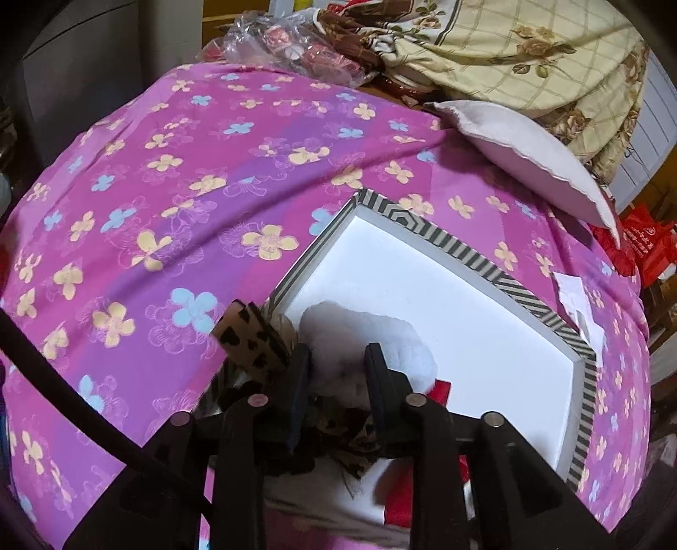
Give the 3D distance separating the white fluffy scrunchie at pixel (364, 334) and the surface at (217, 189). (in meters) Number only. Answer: 0.175
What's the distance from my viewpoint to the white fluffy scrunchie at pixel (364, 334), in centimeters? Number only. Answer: 12.7
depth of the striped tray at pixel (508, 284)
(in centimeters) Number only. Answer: 20.1
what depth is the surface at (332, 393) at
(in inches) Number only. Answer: 4.8
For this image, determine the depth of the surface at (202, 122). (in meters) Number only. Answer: 0.281
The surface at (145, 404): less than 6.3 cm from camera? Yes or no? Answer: No
